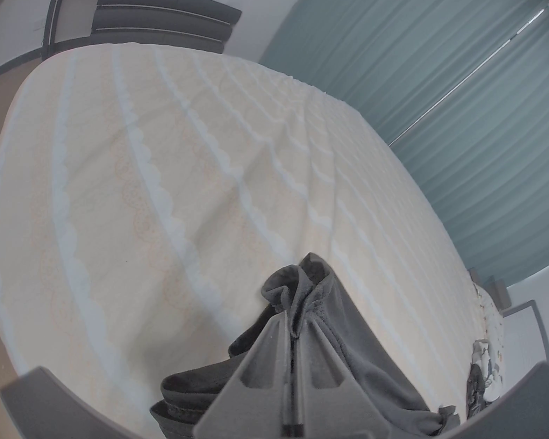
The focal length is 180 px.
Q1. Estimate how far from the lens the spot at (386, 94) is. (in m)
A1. Looks like 1.070m.

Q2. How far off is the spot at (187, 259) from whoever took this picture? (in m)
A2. Somewhere near 0.122m.

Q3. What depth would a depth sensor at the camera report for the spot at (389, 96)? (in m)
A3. 1.063m.

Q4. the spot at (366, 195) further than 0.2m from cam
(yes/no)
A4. Yes.

